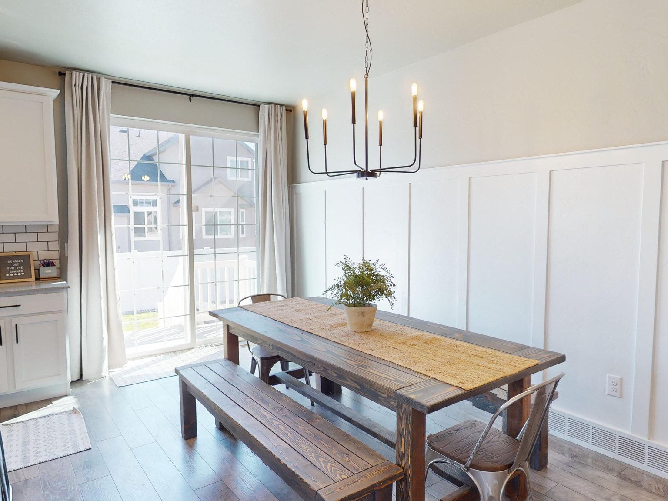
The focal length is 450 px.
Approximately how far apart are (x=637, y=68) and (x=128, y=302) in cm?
449

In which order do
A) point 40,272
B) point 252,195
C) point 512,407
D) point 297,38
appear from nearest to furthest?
point 512,407, point 297,38, point 40,272, point 252,195

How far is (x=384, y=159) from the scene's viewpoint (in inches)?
159

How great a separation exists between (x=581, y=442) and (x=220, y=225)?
3.84 m

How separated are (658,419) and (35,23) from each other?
4.50m

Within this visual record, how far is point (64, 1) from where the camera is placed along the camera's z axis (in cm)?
268

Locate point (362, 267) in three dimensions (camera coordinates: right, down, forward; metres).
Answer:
(0.16, 0.09, 2.47)

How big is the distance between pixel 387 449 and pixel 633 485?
132 centimetres

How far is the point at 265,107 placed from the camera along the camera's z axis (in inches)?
195

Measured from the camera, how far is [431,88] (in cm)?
357

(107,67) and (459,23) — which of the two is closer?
(459,23)

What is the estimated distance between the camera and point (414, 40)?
323cm

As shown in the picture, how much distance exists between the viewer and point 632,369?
2.51m

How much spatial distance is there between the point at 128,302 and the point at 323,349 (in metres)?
2.95

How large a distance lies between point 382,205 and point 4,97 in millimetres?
3047

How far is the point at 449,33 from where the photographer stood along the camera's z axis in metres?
3.10

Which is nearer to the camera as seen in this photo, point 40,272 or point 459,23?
point 459,23

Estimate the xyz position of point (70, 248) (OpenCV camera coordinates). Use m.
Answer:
(-2.24, -0.02, 3.89)

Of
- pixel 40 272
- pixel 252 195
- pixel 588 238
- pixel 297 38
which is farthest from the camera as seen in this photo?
pixel 252 195

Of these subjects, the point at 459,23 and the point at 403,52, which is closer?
the point at 459,23

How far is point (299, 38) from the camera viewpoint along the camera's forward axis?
10.5ft

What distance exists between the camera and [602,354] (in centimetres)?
265

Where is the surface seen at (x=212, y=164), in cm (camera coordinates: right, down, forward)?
(-131, -93, 488)
